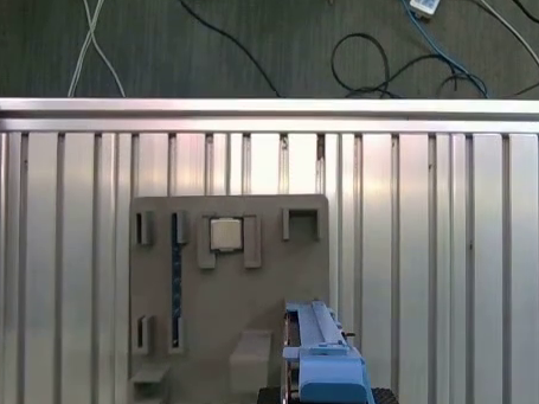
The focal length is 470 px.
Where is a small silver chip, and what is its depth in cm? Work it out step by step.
Pixel: (225, 229)
Endpoints: (226, 218), (226, 250)
Span in the image = 250 − 218 = 32 px
Real span ≈ 3.3 cm
Distance = focal length × real span ÷ span in the image = 470 × 3.3 ÷ 32 = 48.5 cm
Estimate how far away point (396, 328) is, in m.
0.50
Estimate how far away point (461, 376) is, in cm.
50.0
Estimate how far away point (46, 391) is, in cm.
49.7
